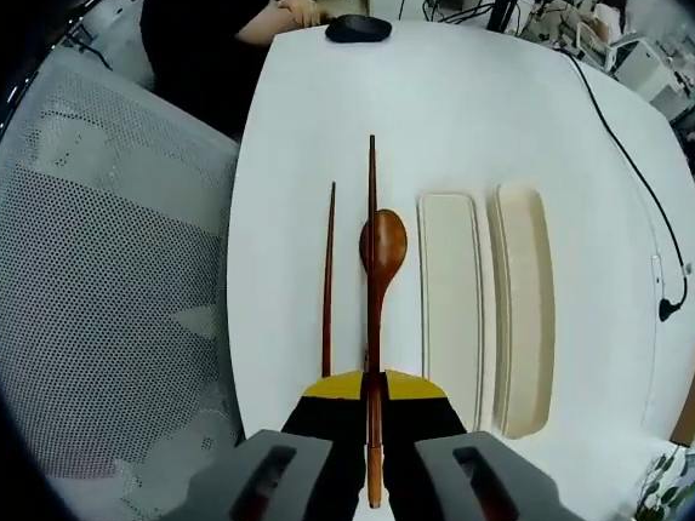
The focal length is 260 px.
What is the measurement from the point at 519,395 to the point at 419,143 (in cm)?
26.5

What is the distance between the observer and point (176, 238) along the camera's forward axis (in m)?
0.211

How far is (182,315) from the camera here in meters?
0.213

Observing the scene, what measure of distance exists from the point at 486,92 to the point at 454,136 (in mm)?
106

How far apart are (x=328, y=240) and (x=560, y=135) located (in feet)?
1.093

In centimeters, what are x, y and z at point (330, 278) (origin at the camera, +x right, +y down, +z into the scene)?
(-1.5, 1.5, 22.0)

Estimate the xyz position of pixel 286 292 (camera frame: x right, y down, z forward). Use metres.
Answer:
(-0.054, 0.028, 0.222)

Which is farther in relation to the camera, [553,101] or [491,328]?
[553,101]

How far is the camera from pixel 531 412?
0.160m

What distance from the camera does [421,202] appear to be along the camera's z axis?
0.730 feet

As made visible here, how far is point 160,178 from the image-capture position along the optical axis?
0.188 meters

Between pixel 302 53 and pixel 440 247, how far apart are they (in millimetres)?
343

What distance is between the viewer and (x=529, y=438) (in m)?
0.166

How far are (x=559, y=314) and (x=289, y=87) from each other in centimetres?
41.2

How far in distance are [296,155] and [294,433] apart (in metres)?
0.247

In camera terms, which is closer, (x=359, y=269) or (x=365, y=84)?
(x=359, y=269)

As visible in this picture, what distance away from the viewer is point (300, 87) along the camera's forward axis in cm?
27.0

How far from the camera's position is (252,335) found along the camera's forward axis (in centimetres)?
21.9

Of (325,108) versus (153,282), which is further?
(325,108)

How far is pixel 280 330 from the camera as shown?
8.54 inches

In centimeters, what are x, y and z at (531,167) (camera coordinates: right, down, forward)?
(20.3, -10.4, 21.7)
